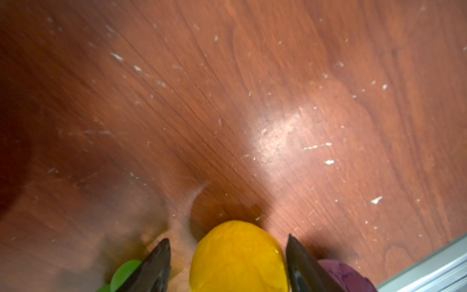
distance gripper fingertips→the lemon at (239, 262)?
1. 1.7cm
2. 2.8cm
1
